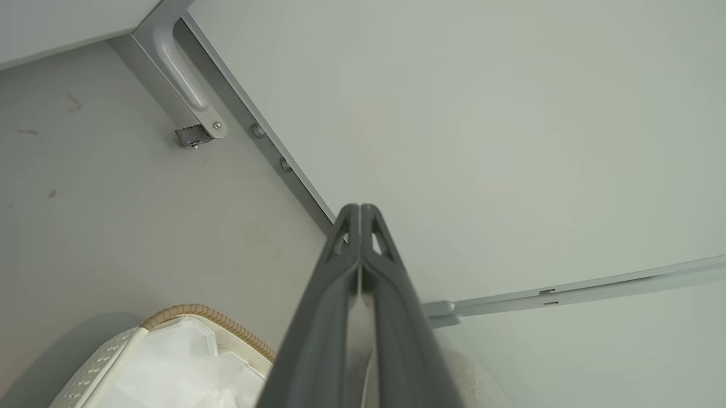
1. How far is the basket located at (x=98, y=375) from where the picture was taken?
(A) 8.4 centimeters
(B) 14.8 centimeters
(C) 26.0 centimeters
(C) 26.0 centimeters
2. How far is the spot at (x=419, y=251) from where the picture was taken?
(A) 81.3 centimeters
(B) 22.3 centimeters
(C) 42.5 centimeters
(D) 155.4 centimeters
(A) 81.3 centimeters
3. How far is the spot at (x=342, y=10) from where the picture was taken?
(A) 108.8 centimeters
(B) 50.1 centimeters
(B) 50.1 centimeters
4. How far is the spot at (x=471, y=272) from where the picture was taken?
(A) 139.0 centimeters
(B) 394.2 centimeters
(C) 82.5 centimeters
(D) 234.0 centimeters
(C) 82.5 centimeters
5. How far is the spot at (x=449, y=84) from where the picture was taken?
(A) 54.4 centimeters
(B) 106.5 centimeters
(A) 54.4 centimeters
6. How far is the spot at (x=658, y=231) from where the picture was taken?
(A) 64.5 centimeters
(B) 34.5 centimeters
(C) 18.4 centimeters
(A) 64.5 centimeters
